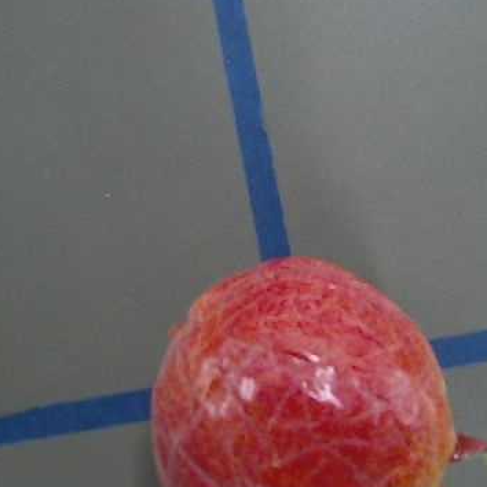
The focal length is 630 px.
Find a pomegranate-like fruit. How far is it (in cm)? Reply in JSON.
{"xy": [300, 388], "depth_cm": 13.9}
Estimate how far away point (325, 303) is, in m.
0.153
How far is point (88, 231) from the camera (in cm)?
21.0
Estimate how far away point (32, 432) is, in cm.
20.3
